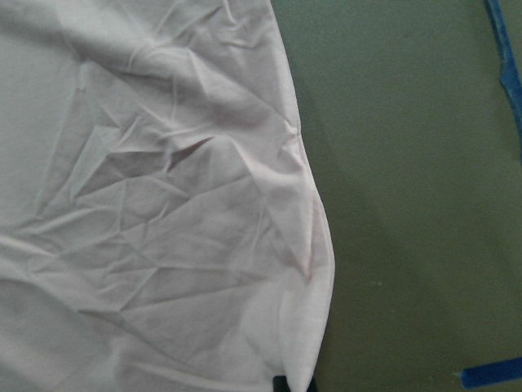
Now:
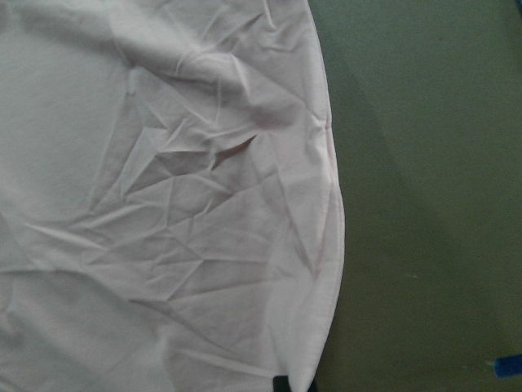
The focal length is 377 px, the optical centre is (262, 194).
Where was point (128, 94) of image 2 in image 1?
[78, 90]
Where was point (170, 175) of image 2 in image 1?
[123, 177]
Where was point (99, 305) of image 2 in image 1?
[46, 316]
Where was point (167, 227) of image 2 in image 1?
[120, 232]
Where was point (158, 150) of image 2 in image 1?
[110, 150]
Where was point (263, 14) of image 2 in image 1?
[222, 7]
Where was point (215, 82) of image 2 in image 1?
[170, 78]
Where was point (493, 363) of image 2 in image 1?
[459, 374]
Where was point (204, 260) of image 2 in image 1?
[159, 267]
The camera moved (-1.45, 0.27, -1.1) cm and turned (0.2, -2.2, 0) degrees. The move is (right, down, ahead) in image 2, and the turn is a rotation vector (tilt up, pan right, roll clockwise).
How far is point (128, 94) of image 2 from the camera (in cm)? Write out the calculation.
Match in image 1: (78, 90)
Lens distortion: small
With the camera's turn undone = (78, 90) rotated by (-0.2, 2.2, 0) degrees = (96, 93)
Disparity in x = 96 − 128 = -32 px
Pixels from centre = 96 − 262 = -166 px
Depth = (focal length × move right − pixels from centre × move ahead) ÷ disparity = (377 × (-1.45) − (-166) × (-1.1)) ÷ (-32) = (-546.65 − 182.6) ÷ (-32) = -729.25 ÷ (-32) = 22.8 cm
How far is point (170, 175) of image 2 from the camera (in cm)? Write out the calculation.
Match in image 1: (123, 177)
Lens distortion: small
With the camera's turn undone = (123, 177) rotated by (-0.2, 2.2, 0) degrees = (139, 179)
Disparity in x = 139 − 170 = -31 px
Pixels from centre = 139 − 262 = -123 px
Depth = (focal length × move right − pixels from centre × move ahead) ÷ disparity = (377 × (-1.45) − (-123) × (-1.1)) ÷ (-31) = (-546.65 − 135.3) ÷ (-31) = -681.95 ÷ (-31) = 22.0 cm
